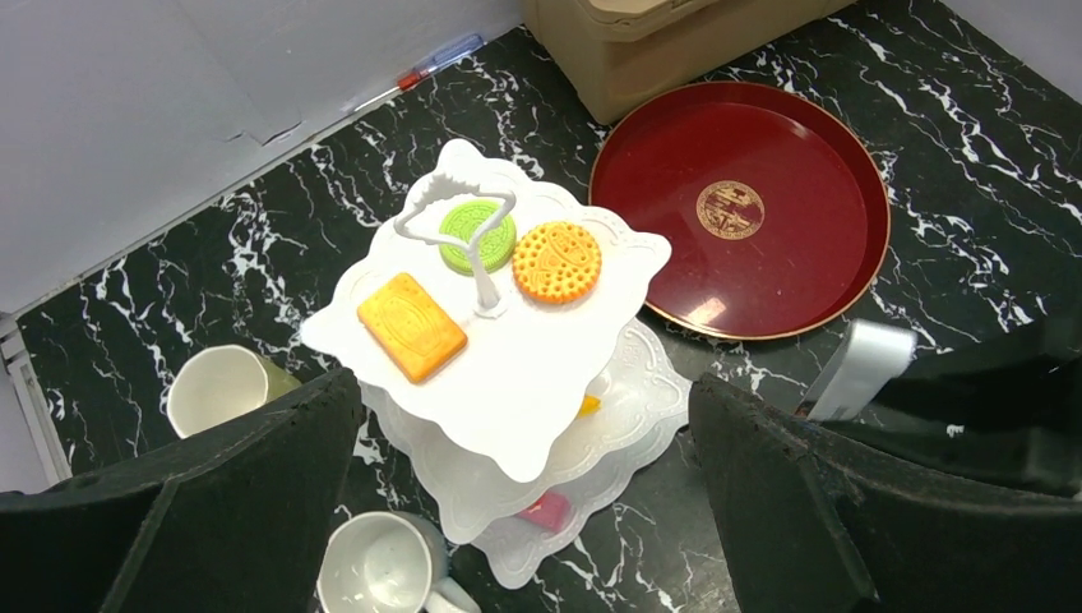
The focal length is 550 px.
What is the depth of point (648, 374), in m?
0.399
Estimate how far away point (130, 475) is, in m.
0.076
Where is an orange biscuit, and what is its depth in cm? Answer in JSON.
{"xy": [419, 335], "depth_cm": 28.6}
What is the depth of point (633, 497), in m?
0.500
